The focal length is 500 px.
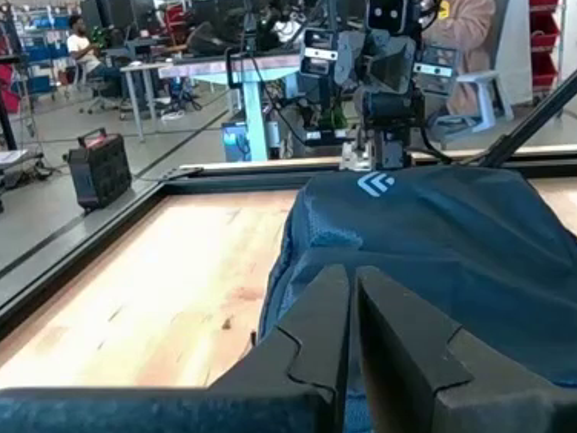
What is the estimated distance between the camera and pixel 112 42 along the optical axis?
15.342 feet

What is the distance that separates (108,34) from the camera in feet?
15.241

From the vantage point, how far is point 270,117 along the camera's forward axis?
2.709 meters

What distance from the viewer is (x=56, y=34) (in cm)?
473.1

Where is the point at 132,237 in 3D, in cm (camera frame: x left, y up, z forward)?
(20.2, -2.7, 65.6)

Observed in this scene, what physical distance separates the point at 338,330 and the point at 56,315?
0.486m

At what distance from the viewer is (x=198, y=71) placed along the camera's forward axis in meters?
2.390

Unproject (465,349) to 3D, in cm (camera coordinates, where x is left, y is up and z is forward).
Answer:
(-2.4, -1.8, 6.7)

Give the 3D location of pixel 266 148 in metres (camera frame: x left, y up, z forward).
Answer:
(0.116, 0.365, 2.652)

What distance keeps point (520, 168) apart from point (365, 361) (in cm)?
70.5

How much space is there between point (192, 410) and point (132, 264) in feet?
1.883

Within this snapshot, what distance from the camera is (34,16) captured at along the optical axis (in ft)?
15.312

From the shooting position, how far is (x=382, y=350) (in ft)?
0.268

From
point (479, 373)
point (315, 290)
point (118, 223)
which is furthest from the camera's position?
point (118, 223)

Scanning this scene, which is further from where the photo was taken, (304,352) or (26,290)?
(26,290)

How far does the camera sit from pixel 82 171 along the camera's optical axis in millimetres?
3412

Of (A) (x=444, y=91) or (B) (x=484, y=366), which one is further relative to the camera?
(A) (x=444, y=91)

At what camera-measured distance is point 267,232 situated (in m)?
0.621

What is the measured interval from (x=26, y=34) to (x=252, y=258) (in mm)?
5091

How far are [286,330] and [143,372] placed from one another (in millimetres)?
355

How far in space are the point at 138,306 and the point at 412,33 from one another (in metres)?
0.432

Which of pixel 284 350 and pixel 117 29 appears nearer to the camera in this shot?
pixel 284 350

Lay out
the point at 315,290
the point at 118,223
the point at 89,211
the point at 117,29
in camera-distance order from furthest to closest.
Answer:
1. the point at 117,29
2. the point at 89,211
3. the point at 118,223
4. the point at 315,290
